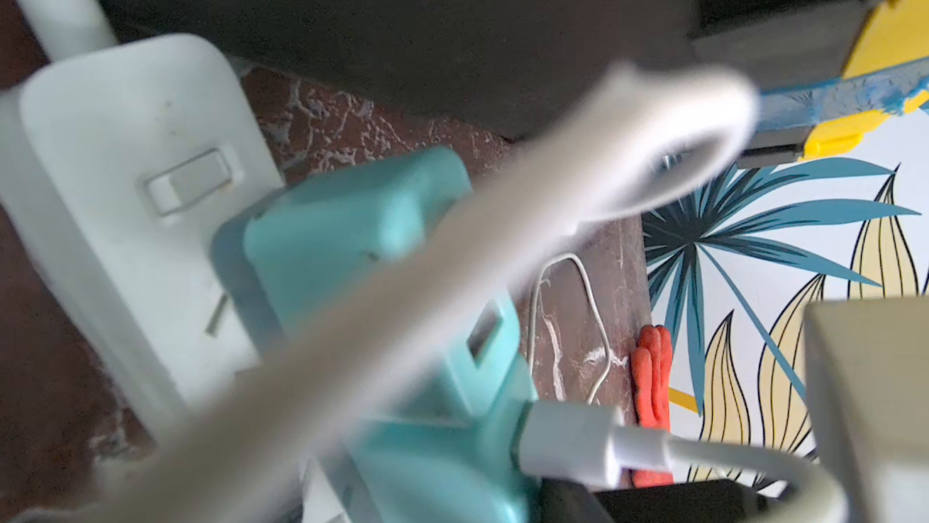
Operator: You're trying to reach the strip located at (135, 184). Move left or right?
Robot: left
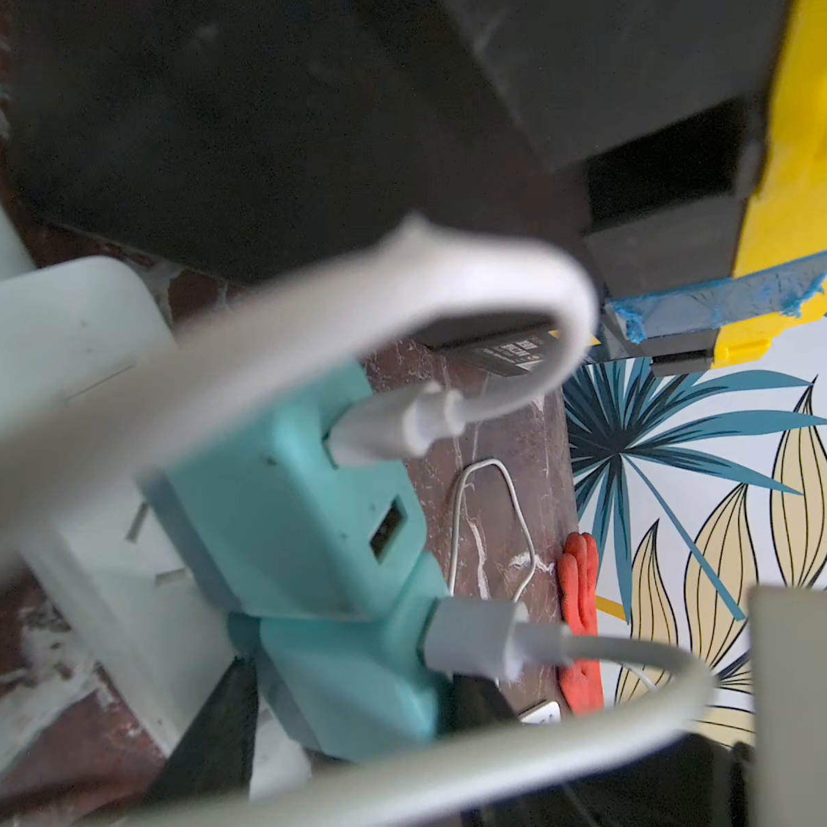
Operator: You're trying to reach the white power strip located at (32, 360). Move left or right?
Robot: left
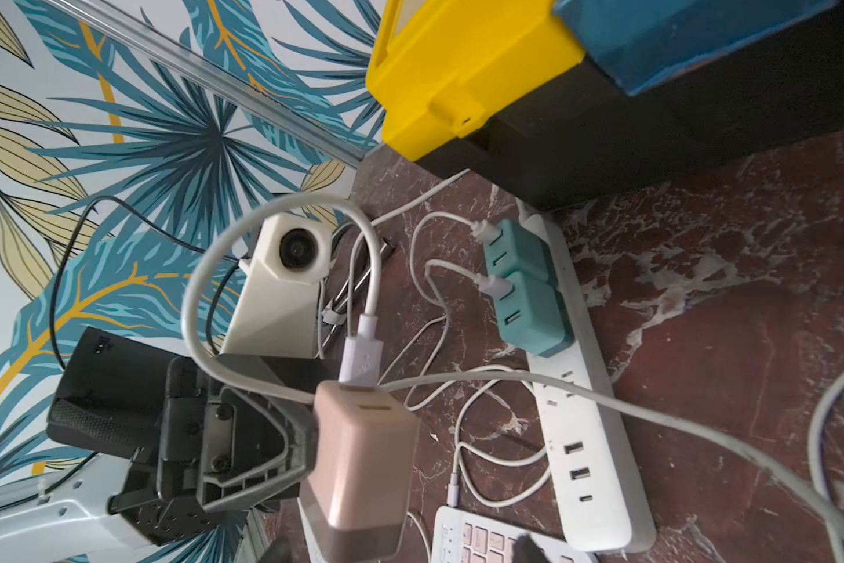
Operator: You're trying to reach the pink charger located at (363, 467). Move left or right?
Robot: left
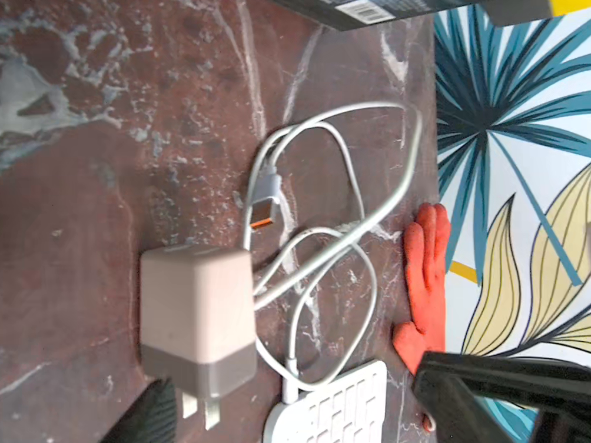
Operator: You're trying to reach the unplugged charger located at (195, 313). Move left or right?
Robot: left
